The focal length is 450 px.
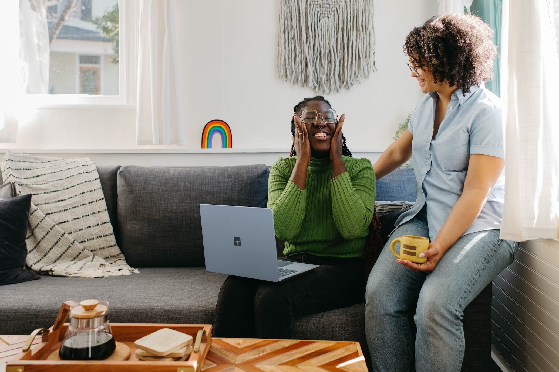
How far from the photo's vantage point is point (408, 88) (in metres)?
2.66

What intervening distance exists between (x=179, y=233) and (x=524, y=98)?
1.43 meters

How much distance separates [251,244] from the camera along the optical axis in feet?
4.55

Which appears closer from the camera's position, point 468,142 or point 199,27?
point 468,142

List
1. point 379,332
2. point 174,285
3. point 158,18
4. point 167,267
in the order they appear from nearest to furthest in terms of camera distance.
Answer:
point 379,332, point 174,285, point 167,267, point 158,18

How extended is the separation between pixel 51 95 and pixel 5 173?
77cm

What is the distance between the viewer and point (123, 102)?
2.63 m

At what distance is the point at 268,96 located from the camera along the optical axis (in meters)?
2.63

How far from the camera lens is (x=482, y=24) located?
1.51 metres

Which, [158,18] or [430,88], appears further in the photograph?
[158,18]

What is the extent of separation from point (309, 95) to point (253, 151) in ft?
1.60

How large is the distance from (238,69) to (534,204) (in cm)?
182

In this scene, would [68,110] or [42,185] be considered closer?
[42,185]

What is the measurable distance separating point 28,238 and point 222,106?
4.06ft

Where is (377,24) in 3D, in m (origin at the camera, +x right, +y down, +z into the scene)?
(0.58, -0.95, 2.63)

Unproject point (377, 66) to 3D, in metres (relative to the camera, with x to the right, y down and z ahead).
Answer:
(0.58, -0.71, 2.65)

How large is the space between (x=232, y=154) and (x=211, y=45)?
2.15ft

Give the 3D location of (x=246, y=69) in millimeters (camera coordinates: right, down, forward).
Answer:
(-196, -684, 2623)

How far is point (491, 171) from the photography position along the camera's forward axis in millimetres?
1385

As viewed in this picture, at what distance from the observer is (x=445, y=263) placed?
1323 mm

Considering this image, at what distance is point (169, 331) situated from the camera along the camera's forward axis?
3.25 ft

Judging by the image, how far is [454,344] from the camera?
1.23 metres

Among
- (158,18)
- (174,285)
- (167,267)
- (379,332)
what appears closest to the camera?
(379,332)
